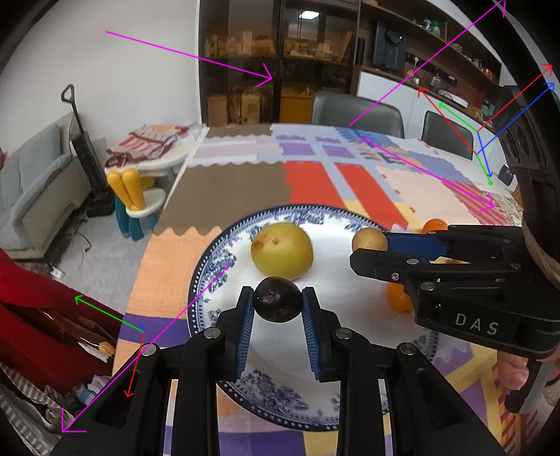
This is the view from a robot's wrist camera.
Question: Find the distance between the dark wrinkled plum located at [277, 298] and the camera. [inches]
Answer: about 4.2 in

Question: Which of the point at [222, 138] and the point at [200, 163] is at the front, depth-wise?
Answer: the point at [200, 163]

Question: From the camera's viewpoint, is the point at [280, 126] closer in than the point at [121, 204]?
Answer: yes

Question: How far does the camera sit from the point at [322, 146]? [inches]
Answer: about 16.8 in

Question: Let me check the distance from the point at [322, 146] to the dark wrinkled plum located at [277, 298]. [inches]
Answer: about 16.0 in

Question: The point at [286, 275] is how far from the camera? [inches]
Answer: about 6.4 in

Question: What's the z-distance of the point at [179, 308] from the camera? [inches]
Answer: about 6.2 in

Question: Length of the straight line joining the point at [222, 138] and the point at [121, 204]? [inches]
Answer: about 38.7 in

